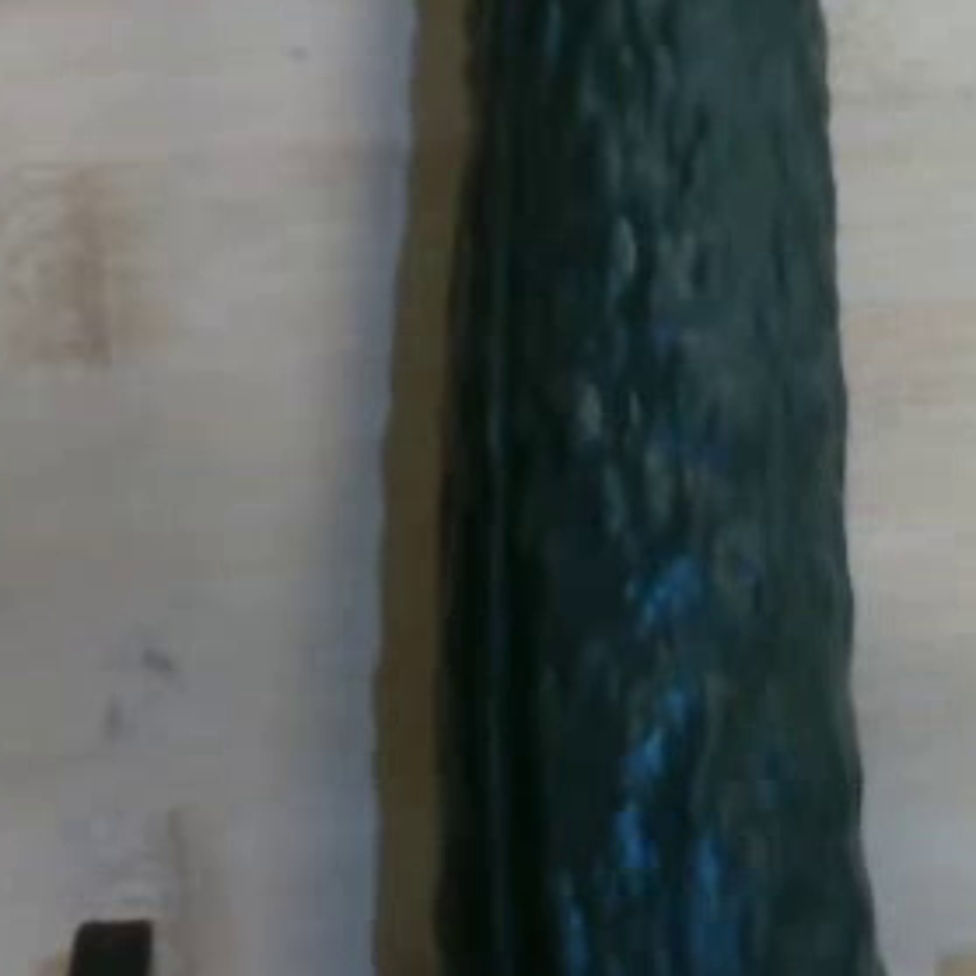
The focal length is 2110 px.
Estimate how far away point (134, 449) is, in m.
0.225
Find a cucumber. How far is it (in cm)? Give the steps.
Pixel: (662, 974)
Endpoints: (444, 558), (845, 529)
Size in pixels = √((845 - 444)² + (558 - 529)²) = 402 px
True size ≈ 3.6 cm
Depth = focal length · true size / size in pixels = 2110 · 3.6 / 402 = 18.9 cm
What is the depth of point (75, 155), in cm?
23.3
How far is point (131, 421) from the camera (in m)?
0.226
